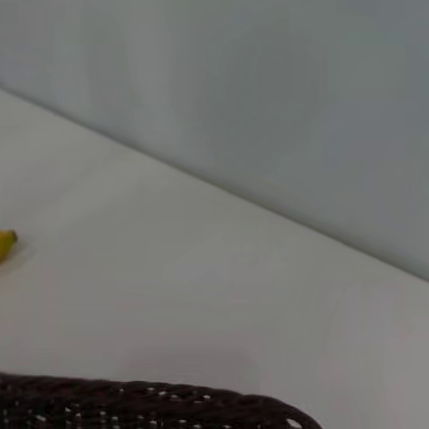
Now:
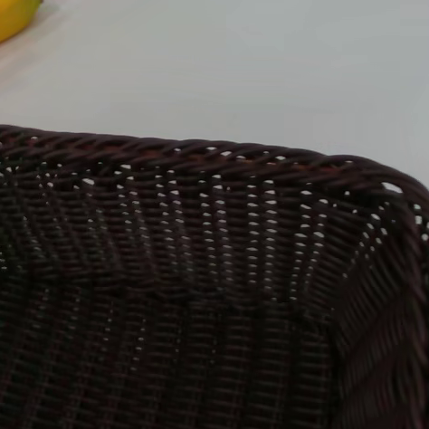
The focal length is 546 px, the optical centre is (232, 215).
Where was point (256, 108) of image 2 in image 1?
[195, 335]
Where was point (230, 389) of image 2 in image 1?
out of view
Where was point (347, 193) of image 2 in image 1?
[258, 426]
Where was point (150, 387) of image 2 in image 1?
out of view
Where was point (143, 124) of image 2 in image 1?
[96, 349]
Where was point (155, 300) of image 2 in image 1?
out of view
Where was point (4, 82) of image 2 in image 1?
out of view
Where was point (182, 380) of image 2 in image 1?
out of view
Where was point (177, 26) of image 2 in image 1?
[132, 262]
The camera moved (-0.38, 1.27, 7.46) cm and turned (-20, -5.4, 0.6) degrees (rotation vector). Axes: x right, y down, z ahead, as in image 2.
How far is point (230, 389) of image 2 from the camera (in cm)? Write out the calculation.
Same point in image 1: out of view, so can't triangulate
Estimated depth ≈ 27.4 cm
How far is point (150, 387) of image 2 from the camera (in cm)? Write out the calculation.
Same point in image 1: out of view, so can't triangulate
Estimated depth ≈ 27.9 cm
